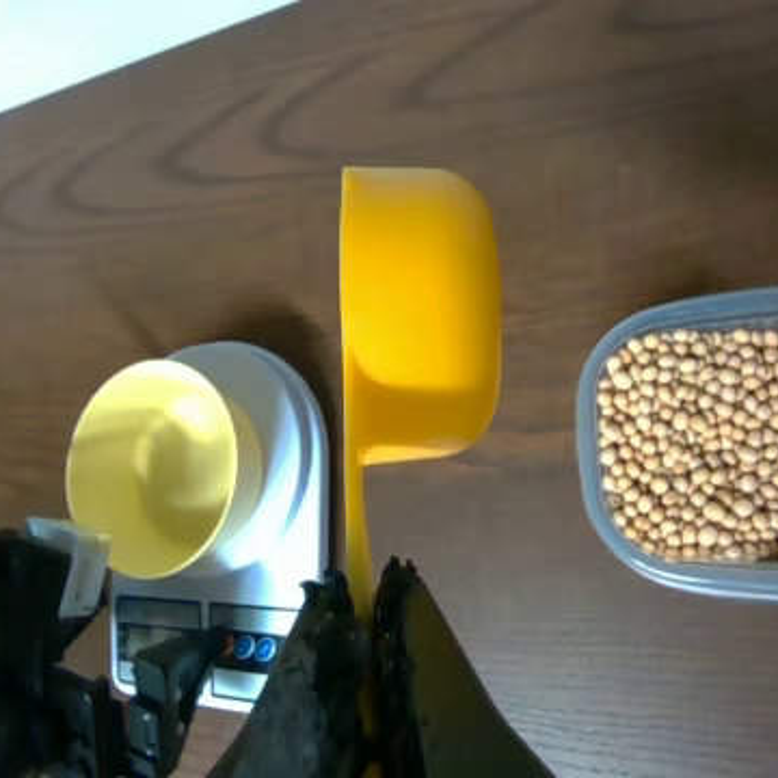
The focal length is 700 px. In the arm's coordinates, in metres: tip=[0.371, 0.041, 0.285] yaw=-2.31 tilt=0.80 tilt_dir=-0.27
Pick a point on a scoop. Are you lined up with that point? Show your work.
Scoop: at (420, 256)
Spot straight below the gripper: (593, 597)
Error right in the image: about 0.010 m, ignoring height (the point only appears left of the landing spot because of the viewpoint)
Error up in the image: about 0.057 m
Image right, in the arm's axes = (cos(yaw), sin(yaw)) = (cos(-2.31), sin(-2.31)) = (-0.674, -0.739)
Image up, in the arm's axes = (-sin(yaw), cos(yaw)) = (0.739, -0.674)
Move = error right * image right + error up * image up = 0.010 * (-0.674, -0.739) + 0.057 * (0.739, -0.674) = (0.035, -0.046) m
New position = tip + move = (0.371, 0.041) + (0.035, -0.046) = (0.406, -0.005) m
Length of the move = sqrt(0.035^2 + (-0.046)^2) = 0.058 m
Lined up (within 0.02 m)? 0.058 >= 0.02, so no
